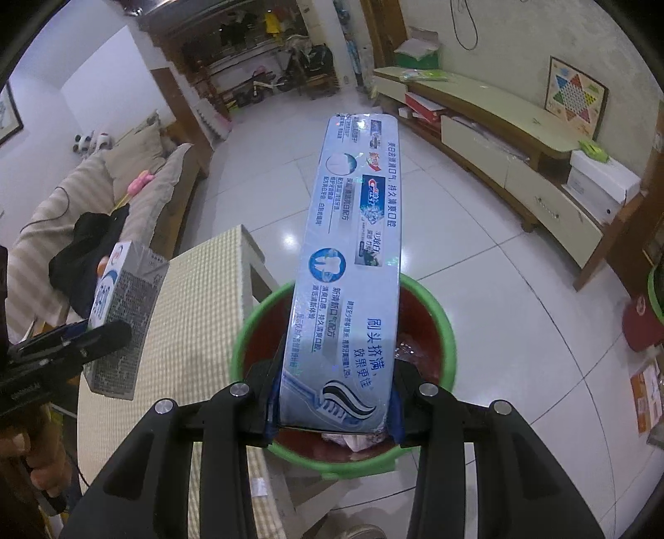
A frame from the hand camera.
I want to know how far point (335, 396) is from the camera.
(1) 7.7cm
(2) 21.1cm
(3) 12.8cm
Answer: (1)
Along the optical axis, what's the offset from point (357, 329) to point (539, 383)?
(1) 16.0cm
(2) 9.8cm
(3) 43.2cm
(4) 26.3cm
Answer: (3)
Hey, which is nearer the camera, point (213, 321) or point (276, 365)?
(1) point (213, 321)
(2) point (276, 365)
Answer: (2)
